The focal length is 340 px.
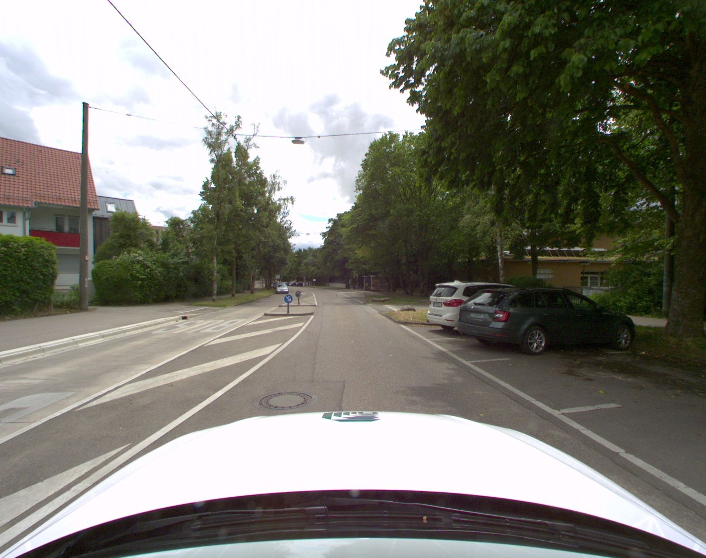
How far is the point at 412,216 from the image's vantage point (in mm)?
25112

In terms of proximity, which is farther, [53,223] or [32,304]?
[53,223]

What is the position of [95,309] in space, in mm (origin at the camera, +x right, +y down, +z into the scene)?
(-12407, 1427, 16169)

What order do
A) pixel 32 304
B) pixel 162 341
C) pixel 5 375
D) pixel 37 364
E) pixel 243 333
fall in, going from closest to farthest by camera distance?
1. pixel 5 375
2. pixel 37 364
3. pixel 162 341
4. pixel 243 333
5. pixel 32 304

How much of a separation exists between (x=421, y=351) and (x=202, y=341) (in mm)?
5684

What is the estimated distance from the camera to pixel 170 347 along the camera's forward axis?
826cm

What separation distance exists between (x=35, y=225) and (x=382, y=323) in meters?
25.5

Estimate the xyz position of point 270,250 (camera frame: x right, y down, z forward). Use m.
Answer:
(-13.09, -4.43, 53.87)

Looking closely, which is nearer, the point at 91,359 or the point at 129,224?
the point at 91,359

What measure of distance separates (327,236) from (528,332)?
68.5 meters

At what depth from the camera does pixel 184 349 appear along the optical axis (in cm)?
792

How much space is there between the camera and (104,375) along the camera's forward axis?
5657 millimetres

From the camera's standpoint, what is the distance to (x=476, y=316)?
7827 millimetres

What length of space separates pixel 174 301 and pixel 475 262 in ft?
91.6

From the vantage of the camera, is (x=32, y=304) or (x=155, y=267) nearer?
(x=32, y=304)

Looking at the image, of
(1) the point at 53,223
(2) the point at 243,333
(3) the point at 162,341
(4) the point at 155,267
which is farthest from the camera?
(1) the point at 53,223

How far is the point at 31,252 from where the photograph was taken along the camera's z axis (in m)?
12.8

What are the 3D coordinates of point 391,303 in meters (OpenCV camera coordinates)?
(2.62, 1.65, 23.57)

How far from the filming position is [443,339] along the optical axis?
932 centimetres

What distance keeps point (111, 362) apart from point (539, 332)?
896cm

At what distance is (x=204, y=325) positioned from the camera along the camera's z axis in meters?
12.7

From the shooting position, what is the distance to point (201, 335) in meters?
10.0

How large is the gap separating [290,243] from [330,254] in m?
15.8
